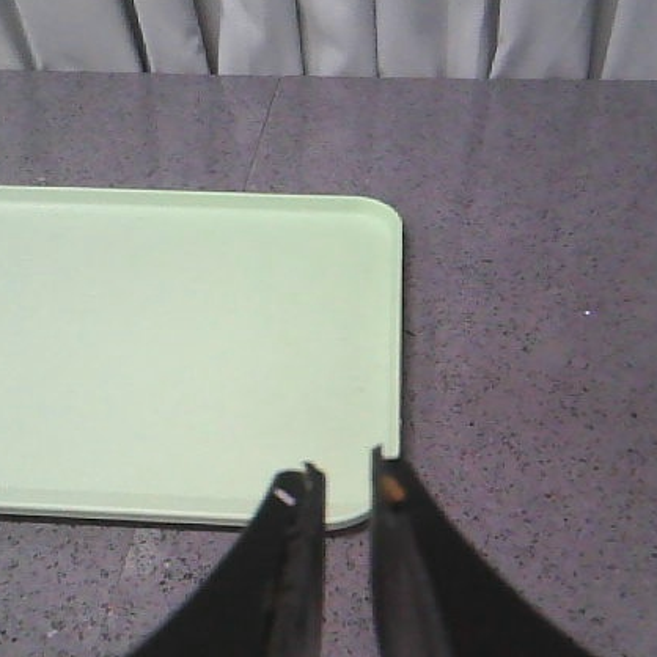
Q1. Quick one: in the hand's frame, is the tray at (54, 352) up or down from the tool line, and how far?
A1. 0.100 m down

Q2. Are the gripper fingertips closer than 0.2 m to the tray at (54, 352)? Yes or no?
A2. No

